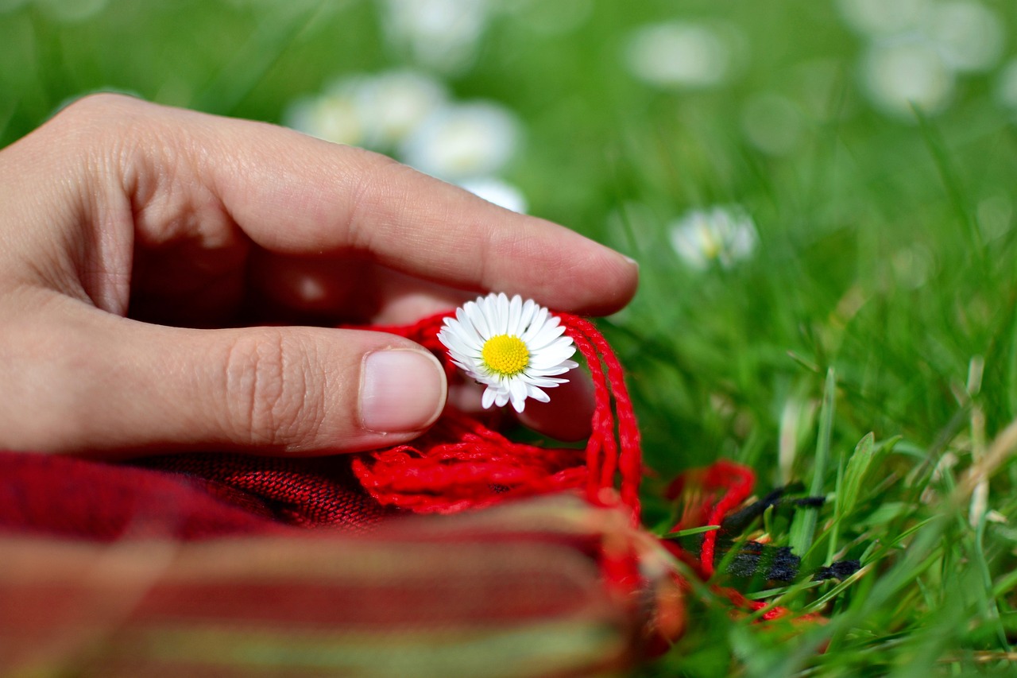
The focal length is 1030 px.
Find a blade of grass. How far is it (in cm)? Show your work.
Pixel: (817, 471)
Opposite edges: (803, 563), (832, 368)
Span in the image = sqrt((832 - 803)^2 + (563 - 368)^2) = 197 px
Physical span ≈ 3.2 cm
Distance from the camera = focal length * physical span / span in the image = 1030 * 3.2 / 197 = 16.7 cm
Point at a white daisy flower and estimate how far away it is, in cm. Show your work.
Pixel: (508, 348)
Opposite edges: (445, 319), (567, 380)
Span in the image = sqrt((567 - 445)^2 + (380 - 319)^2) = 136 px
Physical span ≈ 2.2 cm
Distance from the camera = focal length * physical span / span in the image = 1030 * 2.2 / 136 = 16.7 cm
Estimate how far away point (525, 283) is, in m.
0.189
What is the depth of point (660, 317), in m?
0.235
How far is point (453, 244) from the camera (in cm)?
18.6
